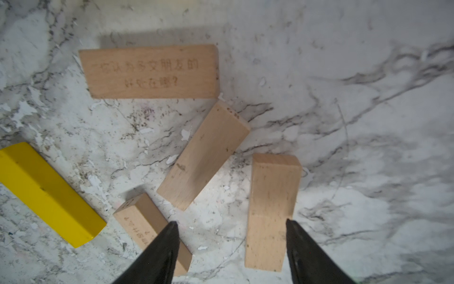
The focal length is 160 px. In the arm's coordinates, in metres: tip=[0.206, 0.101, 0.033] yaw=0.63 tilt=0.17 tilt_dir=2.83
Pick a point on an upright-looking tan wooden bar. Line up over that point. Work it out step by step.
Upright-looking tan wooden bar: pixel (272, 209)
Where the gripper would land: (233, 196)
Offset right in the picture ≈ 0.027 m
Offset up in the picture ≈ 0.004 m
Picture right, in the arm's axes = (cos(yaw), sin(yaw)) = (cos(0.63), sin(0.63)) = (0.808, 0.589)
Picture up, in the arm's axes = (-sin(yaw), cos(yaw)) = (-0.589, 0.808)
Move = offset right · picture right + offset up · picture up = 0.027 · (0.808, 0.589) + 0.004 · (-0.589, 0.808) = (0.019, 0.019) m
Target = tip + move = (0.206, 0.101) + (0.019, 0.019) = (0.225, 0.120) m
Distance to move = √(0.019² + 0.019²) = 0.027 m
Lined up to begin with (within 0.02 m)? 0.027 ≥ 0.02, so no
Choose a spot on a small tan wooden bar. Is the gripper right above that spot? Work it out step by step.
Small tan wooden bar: pixel (149, 229)
Where the gripper would land: (233, 196)
Offset right in the picture ≈ -0.066 m
Offset up in the picture ≈ -0.024 m
Picture right, in the arm's axes = (cos(yaw), sin(yaw)) = (cos(0.63), sin(0.63)) = (0.808, 0.589)
Picture up, in the arm's axes = (-sin(yaw), cos(yaw)) = (-0.589, 0.808)
Move = offset right · picture right + offset up · picture up = -0.066 · (0.808, 0.589) + (-0.024) · (-0.589, 0.808) = (-0.039, -0.058) m
Target = tip + move = (0.206, 0.101) + (-0.039, -0.058) = (0.167, 0.043) m
Distance to move = √((-0.039)² + (-0.058)²) = 0.070 m
Lined up (within 0.02 m)? 0.070 ≥ 0.02, so no
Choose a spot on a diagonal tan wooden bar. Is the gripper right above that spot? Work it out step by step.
Diagonal tan wooden bar: pixel (203, 157)
Where the gripper would land: (233, 196)
Offset right in the picture ≈ -0.018 m
Offset up in the picture ≈ 0.038 m
Picture right, in the arm's axes = (cos(yaw), sin(yaw)) = (cos(0.63), sin(0.63)) = (0.808, 0.589)
Picture up, in the arm's axes = (-sin(yaw), cos(yaw)) = (-0.589, 0.808)
Move = offset right · picture right + offset up · picture up = -0.018 · (0.808, 0.589) + 0.038 · (-0.589, 0.808) = (-0.037, 0.020) m
Target = tip + move = (0.206, 0.101) + (-0.037, 0.020) = (0.169, 0.121) m
Distance to move = √((-0.037)² + 0.020²) = 0.042 m
Lined up (within 0.02 m)? 0.042 ≥ 0.02, so no
